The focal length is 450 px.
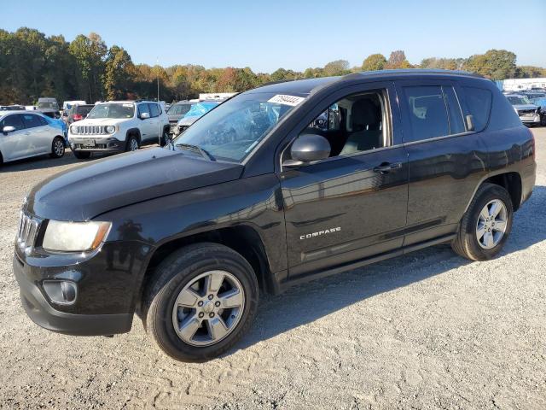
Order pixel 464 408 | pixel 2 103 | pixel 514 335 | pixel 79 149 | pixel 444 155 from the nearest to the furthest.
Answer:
pixel 464 408, pixel 514 335, pixel 444 155, pixel 79 149, pixel 2 103

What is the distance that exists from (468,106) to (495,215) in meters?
1.13

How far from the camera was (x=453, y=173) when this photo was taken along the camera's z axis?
13.4 ft

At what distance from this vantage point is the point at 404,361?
2.96 m

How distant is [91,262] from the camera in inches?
102

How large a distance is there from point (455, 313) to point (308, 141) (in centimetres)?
181

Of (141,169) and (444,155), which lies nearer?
(141,169)

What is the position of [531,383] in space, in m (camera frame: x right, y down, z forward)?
(1.55, 1.07, 2.71)

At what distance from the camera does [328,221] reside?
11.1 feet

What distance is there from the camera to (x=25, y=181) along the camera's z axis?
1028cm

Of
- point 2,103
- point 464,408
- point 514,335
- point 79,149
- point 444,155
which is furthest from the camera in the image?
point 2,103

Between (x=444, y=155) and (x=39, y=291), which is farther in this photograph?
(x=444, y=155)

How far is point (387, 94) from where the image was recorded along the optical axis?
3836 millimetres

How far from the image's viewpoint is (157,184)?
291 centimetres

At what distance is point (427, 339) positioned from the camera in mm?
3207

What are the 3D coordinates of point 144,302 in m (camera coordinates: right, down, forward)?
(-0.82, 0.62, 2.87)

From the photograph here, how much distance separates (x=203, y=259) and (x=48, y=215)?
985 millimetres

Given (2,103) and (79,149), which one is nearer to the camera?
(79,149)

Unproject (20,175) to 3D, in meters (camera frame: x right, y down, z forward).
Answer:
(-6.32, -0.74, 11.31)

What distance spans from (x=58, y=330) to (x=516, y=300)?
3492mm

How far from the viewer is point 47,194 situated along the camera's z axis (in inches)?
119

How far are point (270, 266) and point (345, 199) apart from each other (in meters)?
0.79

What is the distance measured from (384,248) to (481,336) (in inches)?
38.5
